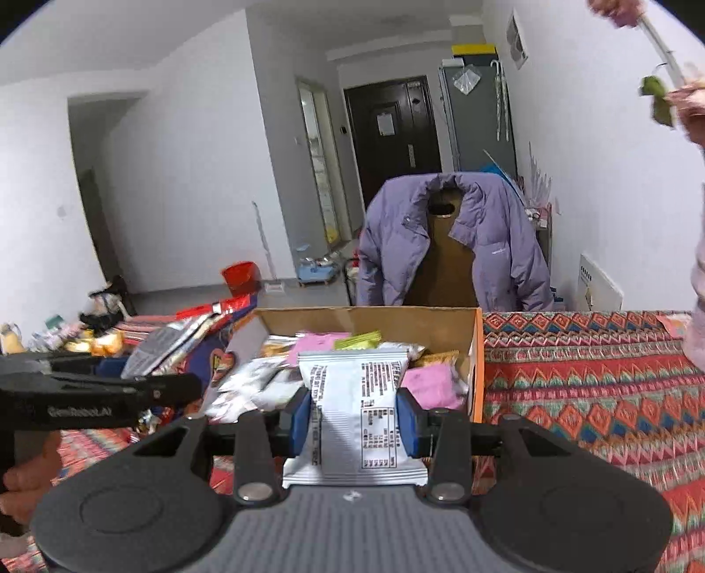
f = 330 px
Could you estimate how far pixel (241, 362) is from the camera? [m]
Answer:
0.44 m.
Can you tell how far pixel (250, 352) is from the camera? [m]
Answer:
0.45 m.
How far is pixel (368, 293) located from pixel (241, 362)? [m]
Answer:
0.90 m.
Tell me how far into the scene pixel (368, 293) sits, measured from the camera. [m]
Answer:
1.30 m.
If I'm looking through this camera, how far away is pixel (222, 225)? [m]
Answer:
2.85 m.
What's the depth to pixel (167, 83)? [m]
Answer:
2.22 m.
